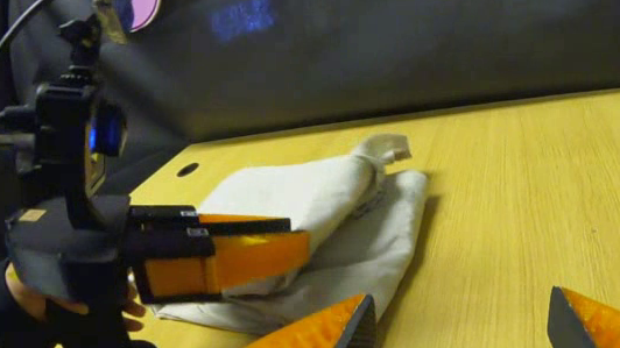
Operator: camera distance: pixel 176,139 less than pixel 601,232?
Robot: no
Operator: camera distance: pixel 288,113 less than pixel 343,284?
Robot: no
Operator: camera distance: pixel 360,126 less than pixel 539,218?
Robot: no
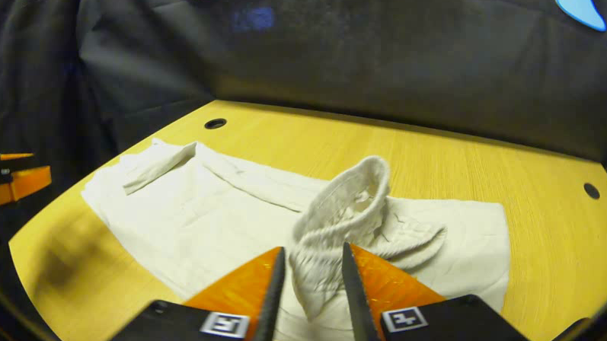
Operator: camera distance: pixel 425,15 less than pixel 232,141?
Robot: yes
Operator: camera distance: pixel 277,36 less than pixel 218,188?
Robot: no
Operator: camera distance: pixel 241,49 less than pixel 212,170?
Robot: no
